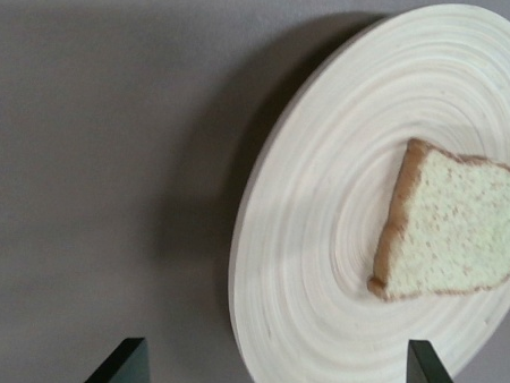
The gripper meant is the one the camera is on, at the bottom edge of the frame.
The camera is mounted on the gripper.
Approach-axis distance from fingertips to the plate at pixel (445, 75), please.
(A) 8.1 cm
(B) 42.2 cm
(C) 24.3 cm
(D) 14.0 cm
(D) 14.0 cm
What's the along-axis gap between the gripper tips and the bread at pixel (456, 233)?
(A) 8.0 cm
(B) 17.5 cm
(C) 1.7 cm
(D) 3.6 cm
(B) 17.5 cm
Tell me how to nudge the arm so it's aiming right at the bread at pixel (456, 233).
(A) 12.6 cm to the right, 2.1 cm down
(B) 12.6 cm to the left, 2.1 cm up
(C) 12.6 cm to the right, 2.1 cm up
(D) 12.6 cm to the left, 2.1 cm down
(C) 12.6 cm to the right, 2.1 cm up
